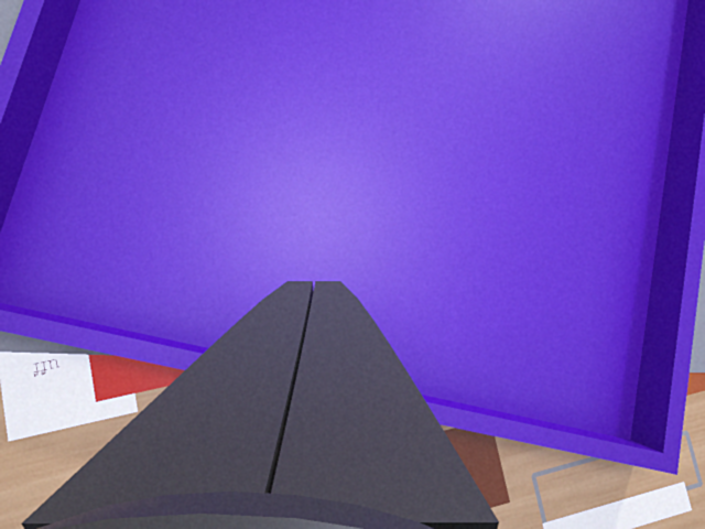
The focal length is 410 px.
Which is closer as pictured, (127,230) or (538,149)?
(127,230)

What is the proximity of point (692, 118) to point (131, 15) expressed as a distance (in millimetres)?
235

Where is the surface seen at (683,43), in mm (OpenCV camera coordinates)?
(152, -101, 189)

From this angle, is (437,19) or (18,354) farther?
(437,19)

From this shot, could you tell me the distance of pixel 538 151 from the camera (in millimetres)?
176

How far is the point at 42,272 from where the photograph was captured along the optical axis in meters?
0.151

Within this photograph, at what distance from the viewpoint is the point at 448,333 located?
16.4 centimetres

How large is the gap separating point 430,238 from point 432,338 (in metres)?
0.040

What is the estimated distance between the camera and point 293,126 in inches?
6.57

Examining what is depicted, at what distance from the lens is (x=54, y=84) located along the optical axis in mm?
159

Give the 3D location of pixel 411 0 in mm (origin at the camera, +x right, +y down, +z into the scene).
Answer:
(25, -114, 178)

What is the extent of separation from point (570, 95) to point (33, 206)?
222mm

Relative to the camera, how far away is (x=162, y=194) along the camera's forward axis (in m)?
0.159

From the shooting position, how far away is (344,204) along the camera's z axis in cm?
16.5

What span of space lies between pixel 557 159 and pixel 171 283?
0.166 m

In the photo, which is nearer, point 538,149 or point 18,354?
point 18,354

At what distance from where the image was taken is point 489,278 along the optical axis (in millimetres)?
168
